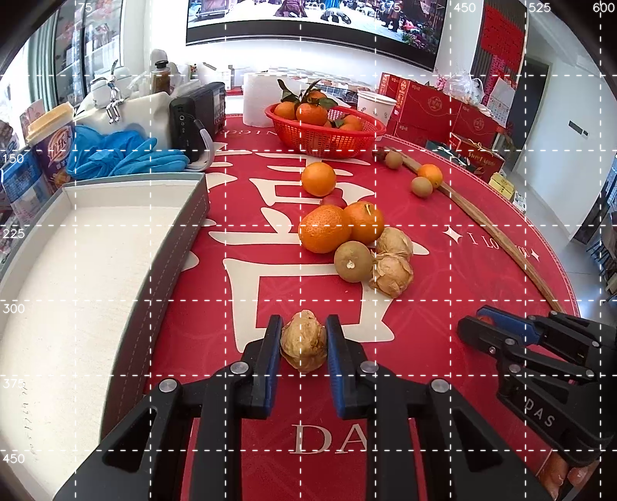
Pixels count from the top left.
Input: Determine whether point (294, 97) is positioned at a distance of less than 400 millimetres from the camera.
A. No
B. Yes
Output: B
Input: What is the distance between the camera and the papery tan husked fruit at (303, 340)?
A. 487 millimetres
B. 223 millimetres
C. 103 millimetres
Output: C
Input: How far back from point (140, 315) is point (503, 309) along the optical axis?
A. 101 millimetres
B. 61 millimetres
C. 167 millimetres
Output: B
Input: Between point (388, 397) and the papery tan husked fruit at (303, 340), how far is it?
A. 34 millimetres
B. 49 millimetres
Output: B
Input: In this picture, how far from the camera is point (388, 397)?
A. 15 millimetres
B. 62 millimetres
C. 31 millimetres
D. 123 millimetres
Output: B
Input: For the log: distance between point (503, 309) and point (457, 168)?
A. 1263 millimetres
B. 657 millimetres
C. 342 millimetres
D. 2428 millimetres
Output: C
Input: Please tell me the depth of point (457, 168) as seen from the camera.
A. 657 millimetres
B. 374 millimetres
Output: B
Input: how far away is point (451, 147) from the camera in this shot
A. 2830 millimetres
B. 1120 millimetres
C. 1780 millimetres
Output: B
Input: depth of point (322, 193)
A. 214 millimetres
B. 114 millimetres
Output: A
